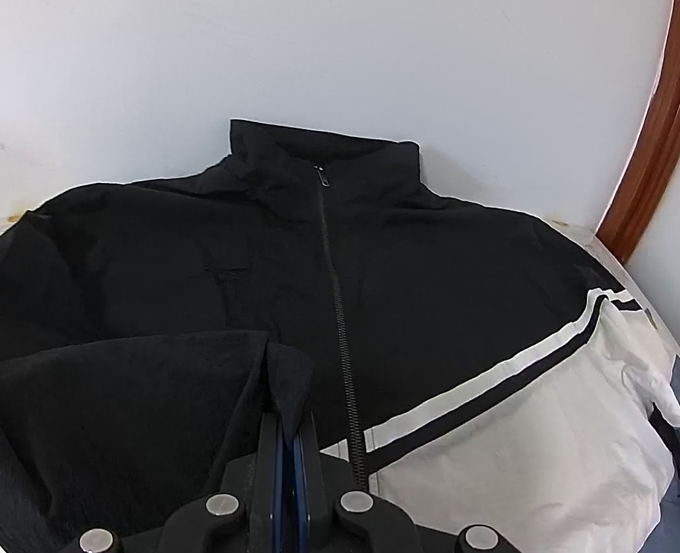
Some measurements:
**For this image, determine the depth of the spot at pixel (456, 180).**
About 49.4 centimetres.

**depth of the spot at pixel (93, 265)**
About 30.0 centimetres.

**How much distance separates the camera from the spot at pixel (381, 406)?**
About 26.7 centimetres.

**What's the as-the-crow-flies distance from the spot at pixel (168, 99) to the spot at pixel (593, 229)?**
About 67.8 centimetres.

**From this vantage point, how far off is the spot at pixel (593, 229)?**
About 61.5 centimetres.

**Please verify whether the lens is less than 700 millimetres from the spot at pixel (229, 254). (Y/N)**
Y.

